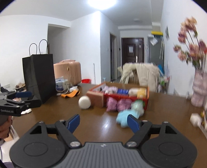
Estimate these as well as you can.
**Question:** is the white ball at column 84, row 102 more distant from the lens than the red cardboard box at column 96, row 88
Return JSON.
**Answer:** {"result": false}

**Question:** distance from camera to the orange cloth at column 70, row 94, in cm? Return JSON.
**Answer:** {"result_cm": 67.1}

**Question:** At what distance from the camera does the spot at pixel column 174, row 143 appear, in cm? Return JSON.
**Answer:** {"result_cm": 4.7}

**Question:** Along the viewing direction, how far away is the light blue plush at column 124, row 117, in cm? Return JSON.
**Answer:** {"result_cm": 35.9}

**Question:** Pick the nearer of the spot at pixel column 111, row 65 and the black paper bag at column 39, row 76. Return JSON.
**Answer:** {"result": "black paper bag at column 39, row 76"}

**Question:** camera to the spot at pixel column 147, row 22 distance pls
(Unit: cm) Return JSON.
**Answer:** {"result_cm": 297.0}

**Question:** Of the two, the spot at pixel column 67, row 69 and the spot at pixel column 102, row 60, which is closest to the camera? Return JSON.
**Answer:** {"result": "spot at pixel column 67, row 69"}

